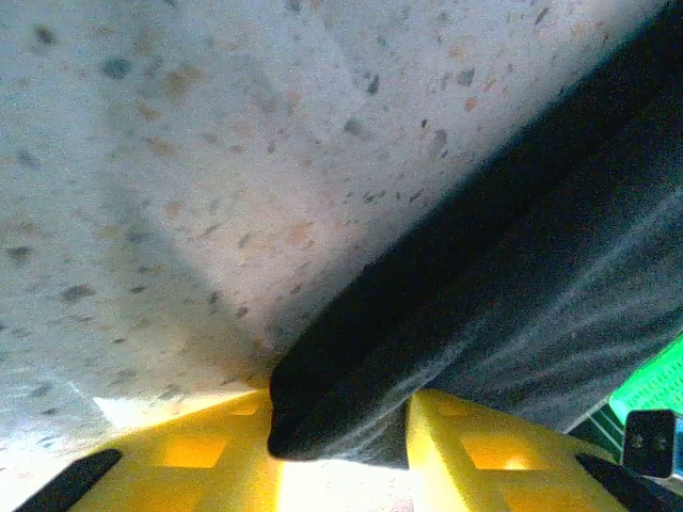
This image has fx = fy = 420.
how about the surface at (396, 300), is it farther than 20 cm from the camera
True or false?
False
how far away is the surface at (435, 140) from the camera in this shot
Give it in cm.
6.3 cm
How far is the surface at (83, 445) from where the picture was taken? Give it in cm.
7.0 cm
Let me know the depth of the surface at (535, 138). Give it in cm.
7.4 cm
